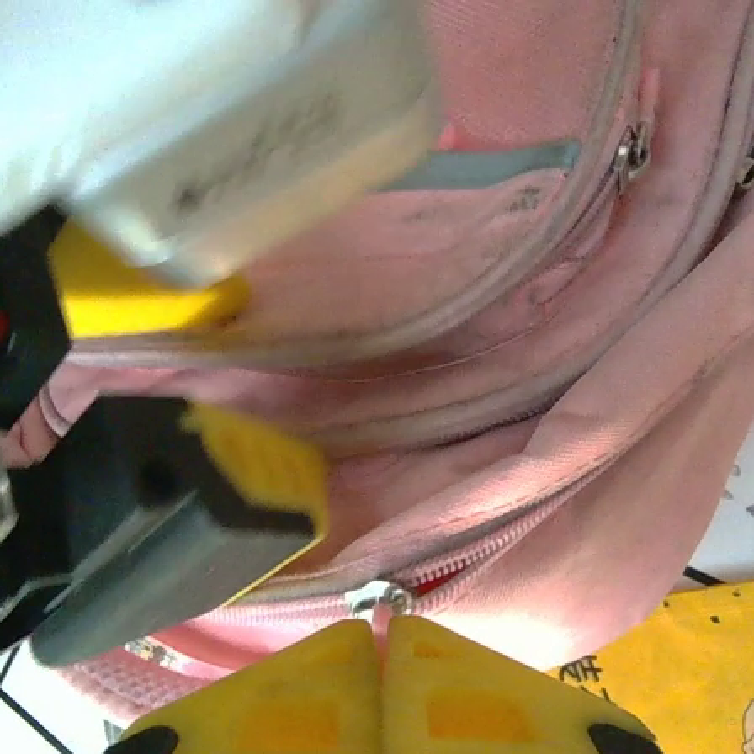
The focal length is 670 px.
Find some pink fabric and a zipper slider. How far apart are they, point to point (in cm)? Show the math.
Pink fabric: pixel (623, 467), depth ≈ 15.0 cm
Zipper slider: pixel (381, 593), depth ≈ 13.2 cm
Difference across the image ≈ 6.0 cm
Depth difference = 15.0 − 13.2 = 1.8 cm
Straight-line distance = √(difference across the image² + depth difference²) = √(6.0² + 1.8²) = 6.3 cm
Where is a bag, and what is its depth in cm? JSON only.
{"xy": [525, 345], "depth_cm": 16.0}
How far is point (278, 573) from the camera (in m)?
0.14
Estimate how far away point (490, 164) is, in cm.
17.9
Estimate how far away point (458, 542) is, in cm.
13.2
